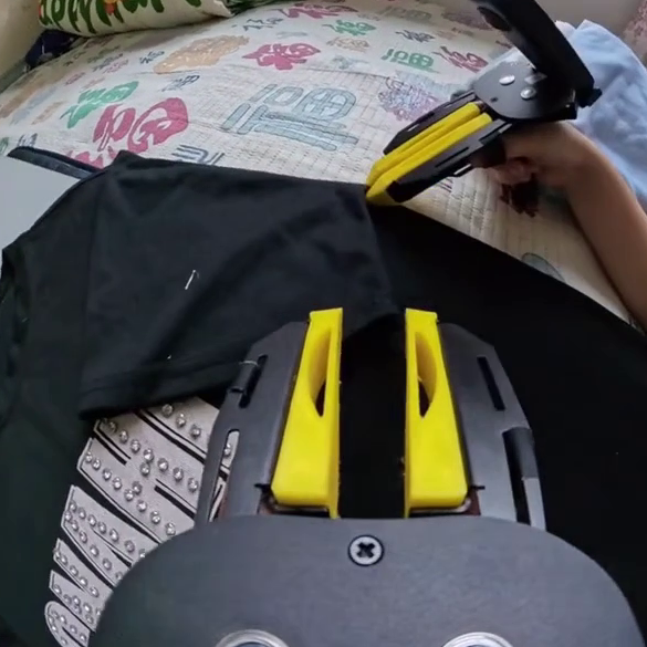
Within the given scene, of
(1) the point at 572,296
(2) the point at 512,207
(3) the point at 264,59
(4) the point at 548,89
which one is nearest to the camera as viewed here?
(4) the point at 548,89

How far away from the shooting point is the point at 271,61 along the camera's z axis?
0.509 metres

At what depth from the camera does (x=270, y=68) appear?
49.4 centimetres

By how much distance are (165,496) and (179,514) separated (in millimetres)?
19

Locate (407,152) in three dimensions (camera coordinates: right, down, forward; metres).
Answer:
(0.085, -0.182, 0.292)

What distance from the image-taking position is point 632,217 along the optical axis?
23.7cm

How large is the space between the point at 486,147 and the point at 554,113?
0.078 metres

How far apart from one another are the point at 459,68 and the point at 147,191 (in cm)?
70.9

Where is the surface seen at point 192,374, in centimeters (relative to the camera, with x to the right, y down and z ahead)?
(-10.8, 4.2, 24.6)

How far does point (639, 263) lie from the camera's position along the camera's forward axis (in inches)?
9.80

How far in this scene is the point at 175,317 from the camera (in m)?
0.265

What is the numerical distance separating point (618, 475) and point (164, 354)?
17.35 inches

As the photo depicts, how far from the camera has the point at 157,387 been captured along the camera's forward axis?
0.243m

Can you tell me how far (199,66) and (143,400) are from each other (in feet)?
2.279

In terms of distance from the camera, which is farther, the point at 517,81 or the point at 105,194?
the point at 105,194

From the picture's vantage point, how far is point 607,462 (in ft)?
0.657

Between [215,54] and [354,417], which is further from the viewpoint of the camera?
[215,54]

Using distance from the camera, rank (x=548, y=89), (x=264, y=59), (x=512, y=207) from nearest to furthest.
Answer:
(x=548, y=89), (x=512, y=207), (x=264, y=59)

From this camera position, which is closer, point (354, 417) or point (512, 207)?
point (354, 417)

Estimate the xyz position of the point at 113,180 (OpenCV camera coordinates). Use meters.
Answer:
(-0.278, -0.174, 0.330)

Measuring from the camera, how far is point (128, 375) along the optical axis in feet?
0.812

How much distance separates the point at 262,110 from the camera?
1.380 feet

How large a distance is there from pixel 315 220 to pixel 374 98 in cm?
31.1
